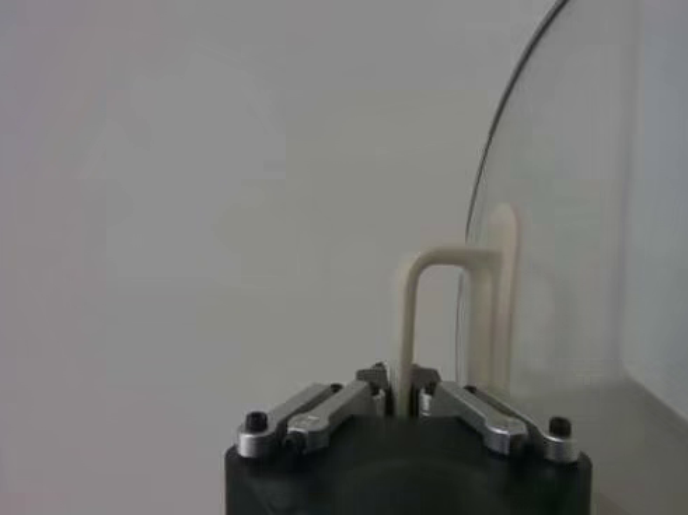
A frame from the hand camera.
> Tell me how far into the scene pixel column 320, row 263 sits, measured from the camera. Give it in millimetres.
574 millimeters.
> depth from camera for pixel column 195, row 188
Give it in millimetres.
582 millimeters.
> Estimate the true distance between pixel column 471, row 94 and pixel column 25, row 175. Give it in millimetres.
559 millimeters.
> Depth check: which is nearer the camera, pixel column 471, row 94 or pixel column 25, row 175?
Pixel column 471, row 94.
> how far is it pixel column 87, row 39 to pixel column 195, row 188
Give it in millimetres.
211 millimeters.
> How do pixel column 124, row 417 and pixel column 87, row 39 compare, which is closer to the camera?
Pixel column 87, row 39.
